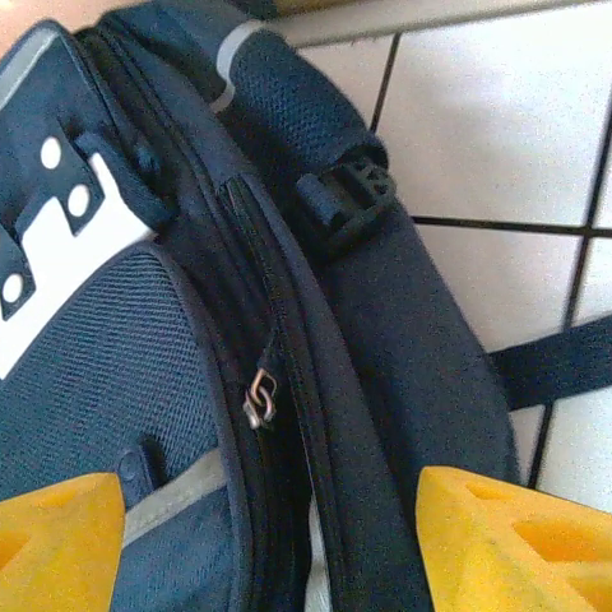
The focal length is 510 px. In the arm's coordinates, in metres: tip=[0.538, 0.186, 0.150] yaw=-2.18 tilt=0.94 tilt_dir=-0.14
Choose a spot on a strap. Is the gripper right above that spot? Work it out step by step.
Strap: at (588, 356)
Where the gripper would land: (363, 493)
Gap right in the picture ≈ 0.058 m
Gap up in the picture ≈ 0.044 m
Picture right, in the arm's axes = (cos(yaw), sin(yaw)) = (cos(-2.18), sin(-2.18)) = (-0.572, -0.820)
Picture up, in the arm's axes = (-sin(yaw), cos(yaw)) = (0.820, -0.572)
Move = gap right · picture right + gap up · picture up = 0.058 · (-0.572, -0.820) + 0.044 · (0.820, -0.572) = (0.003, -0.073) m
Goal = tip + move = (0.538, 0.186) + (0.003, -0.073) = (0.541, 0.113) m
Distance to move = √(0.003² + (-0.073)²) = 0.073 m
Lined up (within 0.02 m)? 0.073 ≥ 0.02, so no
